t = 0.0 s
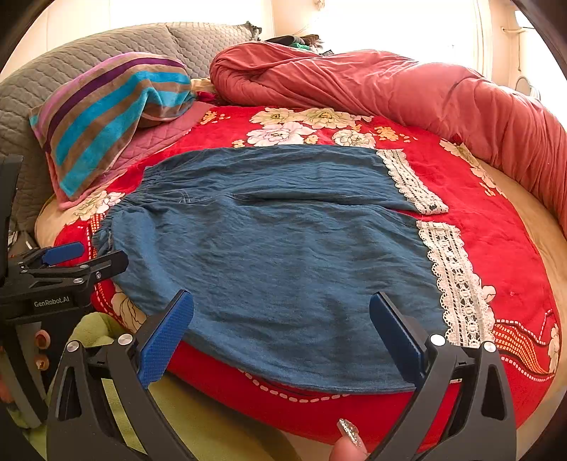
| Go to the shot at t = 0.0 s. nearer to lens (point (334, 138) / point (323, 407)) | point (323, 407) |
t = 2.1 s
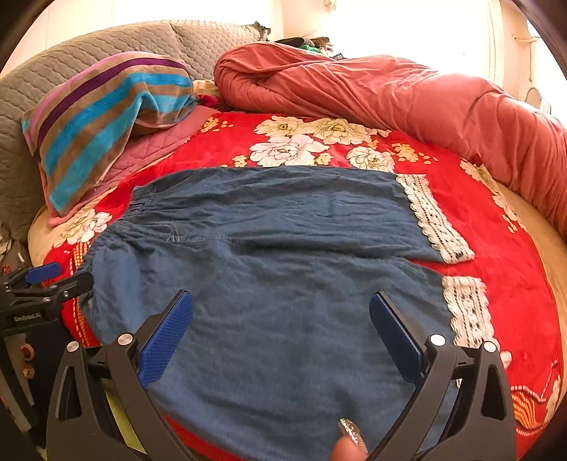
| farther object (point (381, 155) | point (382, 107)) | point (382, 107) |
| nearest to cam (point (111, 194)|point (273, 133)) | point (111, 194) |
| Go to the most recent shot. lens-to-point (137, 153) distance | 47 cm |
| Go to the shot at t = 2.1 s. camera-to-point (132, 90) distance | 36 cm |
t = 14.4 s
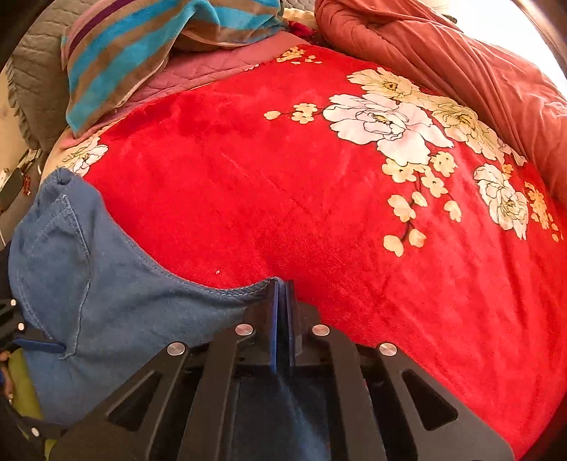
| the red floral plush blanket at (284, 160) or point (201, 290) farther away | the red floral plush blanket at (284, 160) |
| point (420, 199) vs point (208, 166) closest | point (420, 199) |
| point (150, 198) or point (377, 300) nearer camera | point (377, 300) |
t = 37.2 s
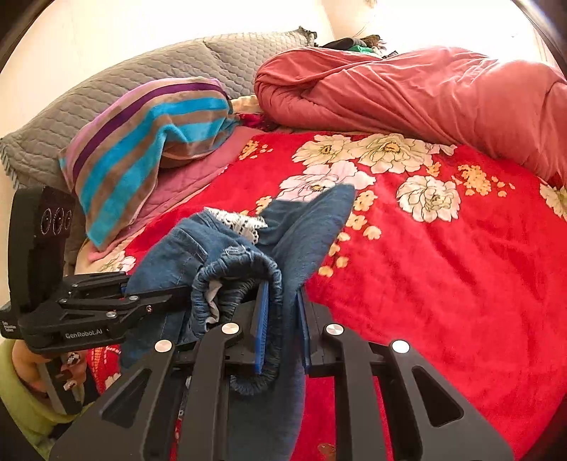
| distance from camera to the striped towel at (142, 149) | 43 cm |
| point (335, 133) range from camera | 49 cm |
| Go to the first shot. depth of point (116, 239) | 21 cm |
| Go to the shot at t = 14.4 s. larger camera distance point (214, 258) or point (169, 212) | point (169, 212) |
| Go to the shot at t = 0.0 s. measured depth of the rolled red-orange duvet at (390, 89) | 49 cm |
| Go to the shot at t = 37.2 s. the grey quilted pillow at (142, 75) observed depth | 57 cm |
